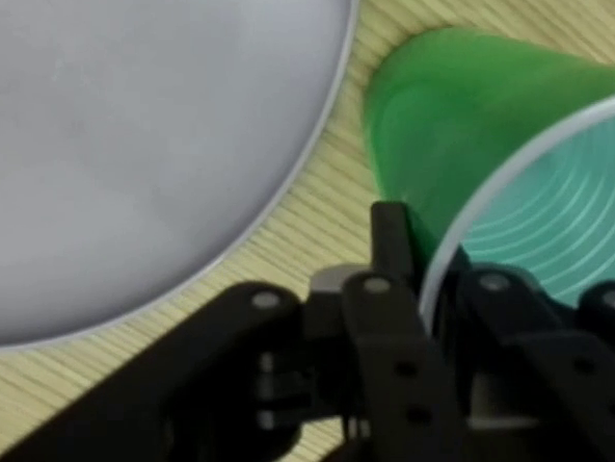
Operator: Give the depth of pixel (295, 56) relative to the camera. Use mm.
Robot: 230 mm
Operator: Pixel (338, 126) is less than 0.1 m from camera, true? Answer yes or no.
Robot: no
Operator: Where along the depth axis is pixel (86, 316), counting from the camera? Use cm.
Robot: 26.0 cm
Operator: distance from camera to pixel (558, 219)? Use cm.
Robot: 22.3 cm
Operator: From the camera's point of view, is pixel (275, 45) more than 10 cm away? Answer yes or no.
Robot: yes
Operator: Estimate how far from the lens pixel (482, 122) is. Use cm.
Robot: 15.6 cm
